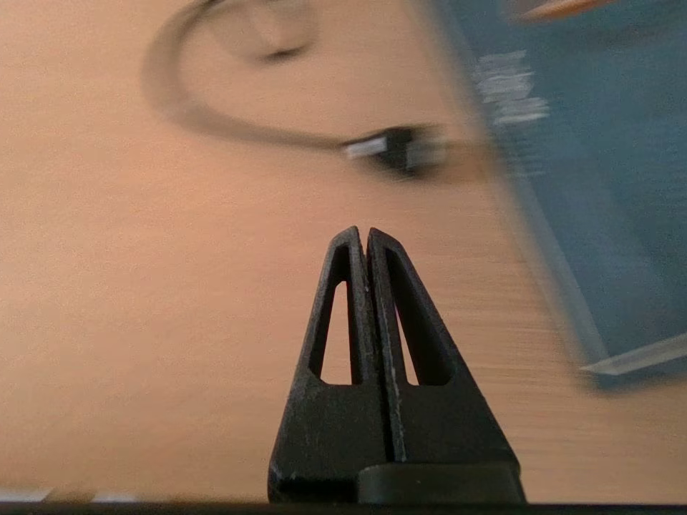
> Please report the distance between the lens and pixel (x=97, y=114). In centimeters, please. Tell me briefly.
25.6 cm.
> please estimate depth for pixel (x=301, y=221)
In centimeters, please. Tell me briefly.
It's roughly 24.8 cm from the lens.
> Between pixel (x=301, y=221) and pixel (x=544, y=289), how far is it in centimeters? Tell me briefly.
13.4 cm or so.
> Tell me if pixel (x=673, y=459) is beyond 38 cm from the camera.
no
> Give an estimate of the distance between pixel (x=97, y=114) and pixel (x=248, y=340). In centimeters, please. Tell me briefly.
Estimated: 15.7 cm.
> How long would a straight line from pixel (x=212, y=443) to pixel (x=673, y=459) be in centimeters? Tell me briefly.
Best guess: 21.0 cm.
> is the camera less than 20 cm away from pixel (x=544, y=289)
no
